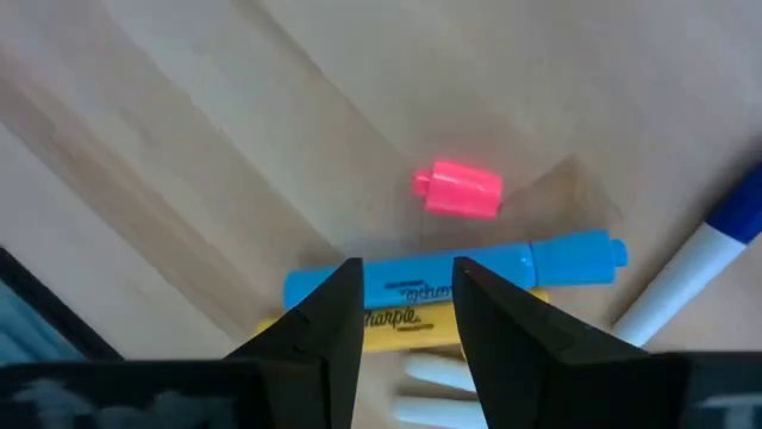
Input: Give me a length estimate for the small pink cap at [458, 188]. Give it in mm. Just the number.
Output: 31
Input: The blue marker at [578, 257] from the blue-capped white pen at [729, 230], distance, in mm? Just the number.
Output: 46
